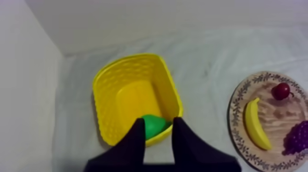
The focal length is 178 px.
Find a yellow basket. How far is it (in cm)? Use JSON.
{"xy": [106, 105], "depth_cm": 47.3}
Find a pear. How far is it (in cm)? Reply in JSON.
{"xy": [156, 129], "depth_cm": 40.9}
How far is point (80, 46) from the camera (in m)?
0.63
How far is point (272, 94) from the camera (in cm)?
47.2
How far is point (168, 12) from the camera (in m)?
0.56
